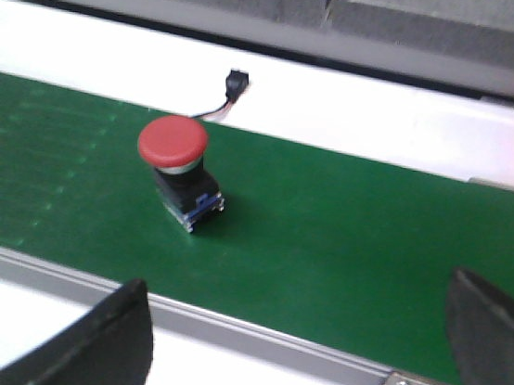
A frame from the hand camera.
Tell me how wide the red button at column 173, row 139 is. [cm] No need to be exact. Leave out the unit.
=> 4
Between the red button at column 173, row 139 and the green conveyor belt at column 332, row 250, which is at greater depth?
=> green conveyor belt
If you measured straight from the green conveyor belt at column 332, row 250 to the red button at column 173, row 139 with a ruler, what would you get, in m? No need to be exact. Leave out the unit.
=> 0.12
